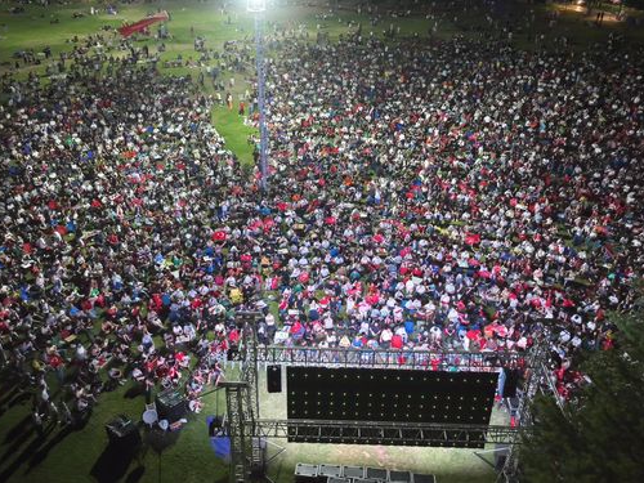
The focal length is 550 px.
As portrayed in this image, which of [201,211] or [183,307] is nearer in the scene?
[183,307]

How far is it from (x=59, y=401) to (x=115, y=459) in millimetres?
3912

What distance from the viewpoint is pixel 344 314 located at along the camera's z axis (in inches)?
1012

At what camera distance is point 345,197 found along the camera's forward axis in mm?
35168

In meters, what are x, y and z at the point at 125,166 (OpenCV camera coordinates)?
(-13.94, -5.30, 39.09)

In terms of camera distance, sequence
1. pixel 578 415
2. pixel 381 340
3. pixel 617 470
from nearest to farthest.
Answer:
pixel 617 470 < pixel 578 415 < pixel 381 340

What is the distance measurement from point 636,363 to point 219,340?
616 inches

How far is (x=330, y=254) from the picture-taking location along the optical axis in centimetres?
2841

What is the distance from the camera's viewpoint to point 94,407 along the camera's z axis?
825 inches

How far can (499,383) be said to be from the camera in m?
20.0

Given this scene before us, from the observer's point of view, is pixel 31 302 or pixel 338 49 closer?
pixel 31 302

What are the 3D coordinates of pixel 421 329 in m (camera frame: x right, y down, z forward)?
(4.27, 3.74, 23.62)

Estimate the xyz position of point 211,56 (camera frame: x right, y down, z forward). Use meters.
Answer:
(-13.69, -23.06, 68.53)

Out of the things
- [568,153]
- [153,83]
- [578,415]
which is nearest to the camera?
[578,415]

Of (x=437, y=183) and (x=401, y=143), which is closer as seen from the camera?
(x=437, y=183)

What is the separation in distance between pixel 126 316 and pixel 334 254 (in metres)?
10.4

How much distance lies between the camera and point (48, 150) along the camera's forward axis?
41.0 metres

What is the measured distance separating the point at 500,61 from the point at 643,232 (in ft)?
118

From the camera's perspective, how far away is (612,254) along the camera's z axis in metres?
28.3

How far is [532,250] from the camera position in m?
28.3

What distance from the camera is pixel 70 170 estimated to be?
37.9 meters

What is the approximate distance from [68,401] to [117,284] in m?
6.29

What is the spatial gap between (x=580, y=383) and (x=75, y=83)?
56329 millimetres
